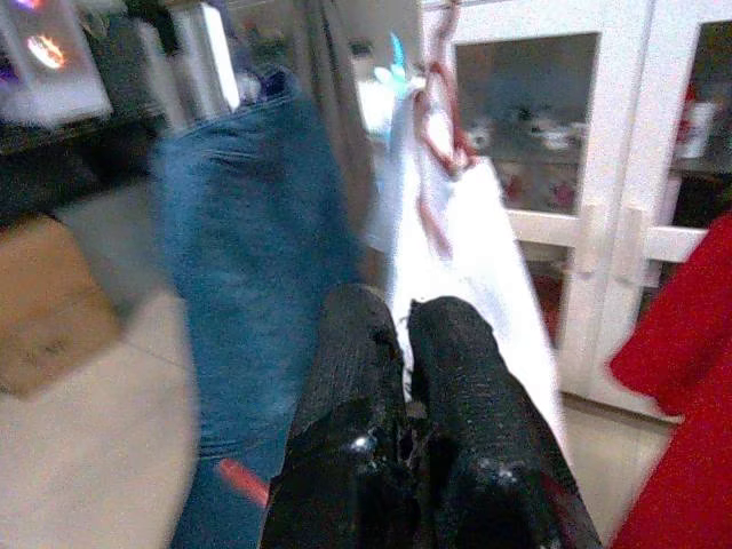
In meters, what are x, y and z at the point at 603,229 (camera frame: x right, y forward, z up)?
(0.445, 0.876, 0.074)

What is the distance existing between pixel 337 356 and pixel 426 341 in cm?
1.7

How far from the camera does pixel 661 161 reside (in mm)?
787

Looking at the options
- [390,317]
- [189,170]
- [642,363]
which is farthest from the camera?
[642,363]

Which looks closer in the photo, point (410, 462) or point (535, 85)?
point (410, 462)

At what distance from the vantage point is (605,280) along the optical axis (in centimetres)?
92.3

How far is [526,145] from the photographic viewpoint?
90.2cm

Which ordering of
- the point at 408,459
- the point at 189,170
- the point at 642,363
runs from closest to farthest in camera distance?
the point at 408,459, the point at 189,170, the point at 642,363

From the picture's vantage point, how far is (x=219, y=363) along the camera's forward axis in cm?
31.9

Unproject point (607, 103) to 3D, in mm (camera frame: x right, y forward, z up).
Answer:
(403, 778, 279)

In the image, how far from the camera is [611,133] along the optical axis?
0.797m

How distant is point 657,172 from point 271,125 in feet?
2.342

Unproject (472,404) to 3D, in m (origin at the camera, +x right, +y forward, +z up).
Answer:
(0.014, 0.063, -0.019)

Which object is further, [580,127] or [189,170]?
[580,127]

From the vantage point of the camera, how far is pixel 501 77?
0.860m

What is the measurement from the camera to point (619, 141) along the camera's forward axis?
79.5cm

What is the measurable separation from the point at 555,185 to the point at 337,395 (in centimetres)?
95.8

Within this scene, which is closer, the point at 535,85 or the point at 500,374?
the point at 500,374

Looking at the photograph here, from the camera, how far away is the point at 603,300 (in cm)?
94.7

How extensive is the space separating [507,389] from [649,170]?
2.917 ft

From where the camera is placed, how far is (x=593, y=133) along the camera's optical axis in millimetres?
808

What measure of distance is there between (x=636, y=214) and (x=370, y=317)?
89.9 centimetres

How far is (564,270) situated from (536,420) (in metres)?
0.977
